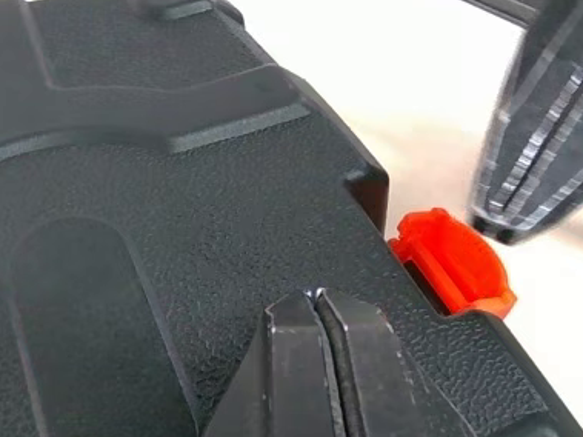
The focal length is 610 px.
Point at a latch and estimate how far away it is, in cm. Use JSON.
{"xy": [456, 265], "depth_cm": 12.2}
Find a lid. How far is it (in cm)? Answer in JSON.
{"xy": [82, 294], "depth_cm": 10.7}
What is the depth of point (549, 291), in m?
0.18
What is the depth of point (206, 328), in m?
0.10
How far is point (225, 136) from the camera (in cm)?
13.1
